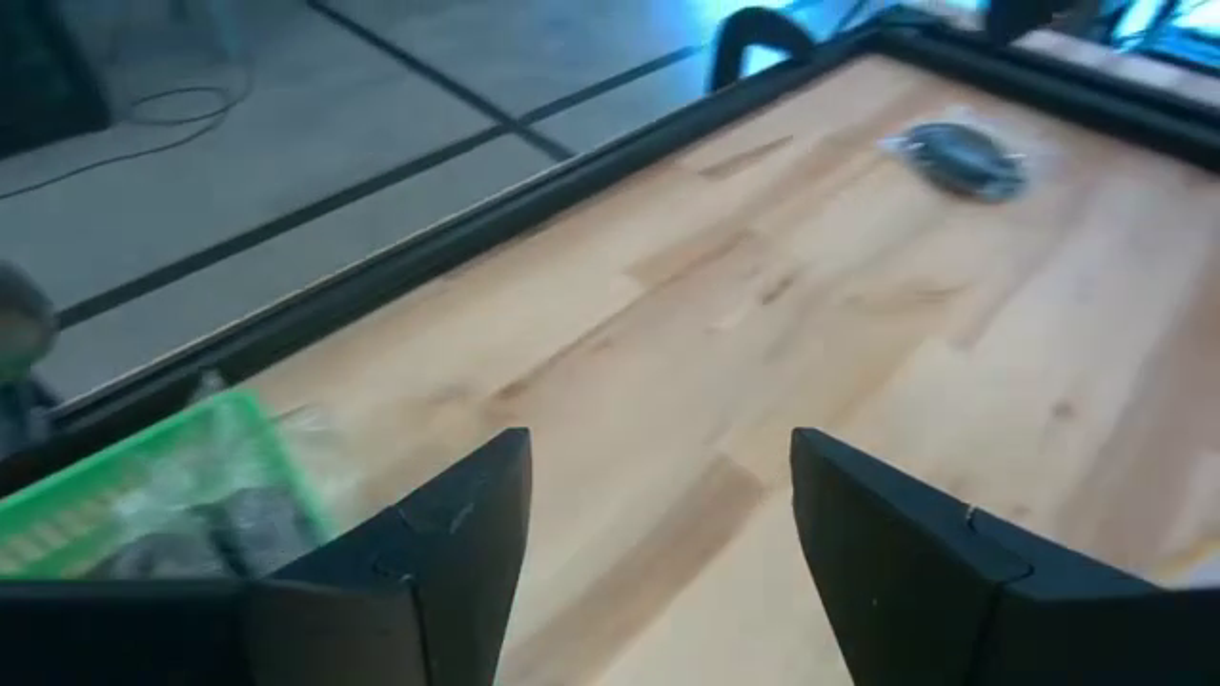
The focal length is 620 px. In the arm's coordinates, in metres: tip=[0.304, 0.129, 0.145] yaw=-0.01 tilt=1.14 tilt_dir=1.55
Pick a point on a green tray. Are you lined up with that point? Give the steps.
Green tray: pixel (162, 504)
Going straight down, the gripper lands: below the picture
Offset right in the picture ≈ -0.171 m
Offset up in the picture ≈ 0.053 m
Picture right, in the arm's axes = (cos(yaw), sin(yaw)) = (cos(-0.01), sin(-0.01)) = (1.000, -0.010)
Picture up, in the arm's axes = (-sin(yaw), cos(yaw)) = (0.010, 1.000)
Move = offset right × picture right + offset up × picture up = -0.171 × (1.000, -0.010) + 0.053 × (0.010, 1.000) = (-0.170, 0.055) m
New position = tip + move = (0.304, 0.129) + (-0.170, 0.055) = (0.134, 0.184) m
Distance to move = √((-0.170)² + 0.055²) = 0.179 m
Lined up (within 0.02 m)? 0.179 ≥ 0.02, so no
